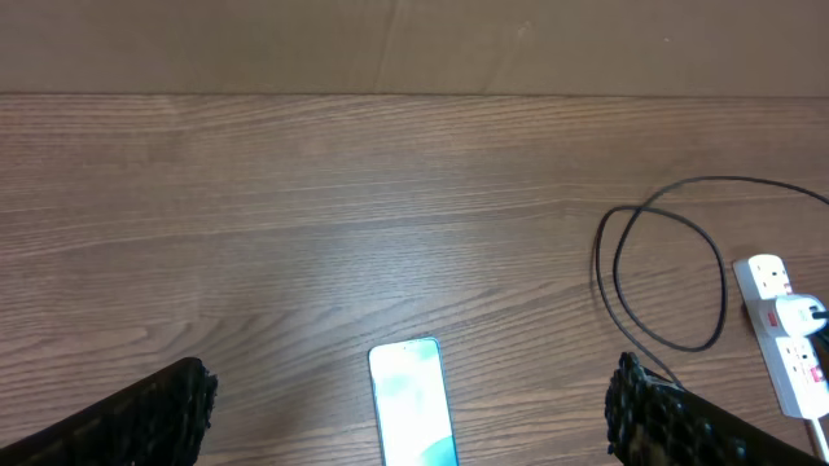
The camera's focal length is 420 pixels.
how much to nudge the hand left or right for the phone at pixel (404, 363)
0.012 meters left, roughly.

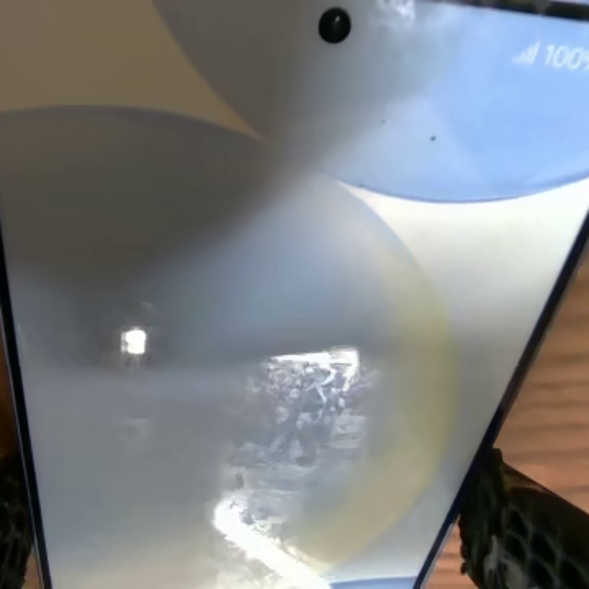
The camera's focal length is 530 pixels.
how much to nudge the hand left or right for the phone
0.006 meters right, roughly.

